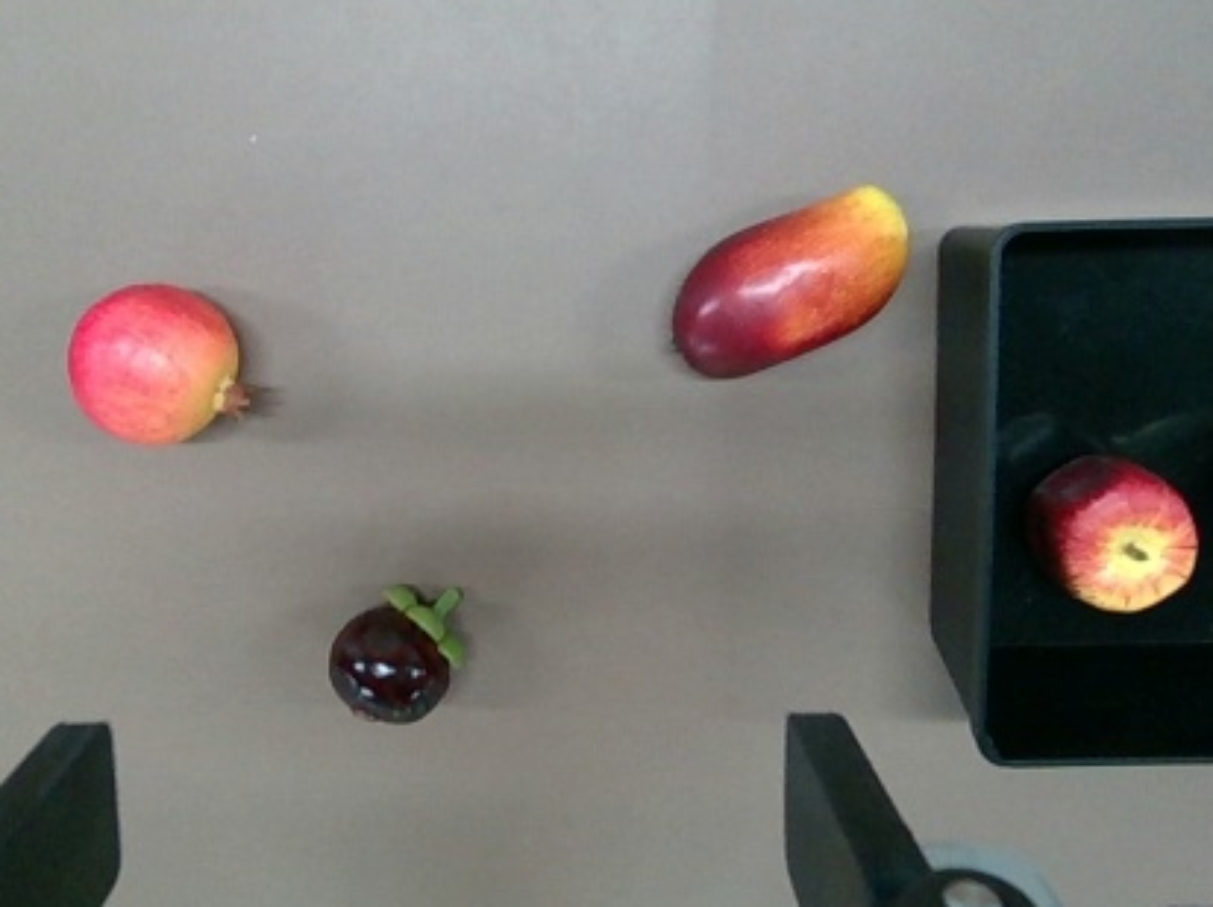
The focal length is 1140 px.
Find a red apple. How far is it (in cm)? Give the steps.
Pixel: (1111, 529)
Edges: (1061, 584), (1164, 481)
Apparent span = sqrt((1164 - 1061)**2 + (584 - 481)**2) = 146 px
Physical span ~ 6.8 cm
Distance = focal length * physical span / apparent span = 1140 * 6.8 / 146 = 53.1 cm
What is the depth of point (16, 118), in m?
0.571
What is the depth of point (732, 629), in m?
0.599
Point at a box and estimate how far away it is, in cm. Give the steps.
Pixel: (1143, 339)
Edges: (1195, 221), (1195, 758)
Apparent span = 758 - 221 = 537 px
Physical span ~ 25.2 cm
Distance = focal length * physical span / apparent span = 1140 * 25.2 / 537 = 53.5 cm
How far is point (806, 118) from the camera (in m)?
0.556
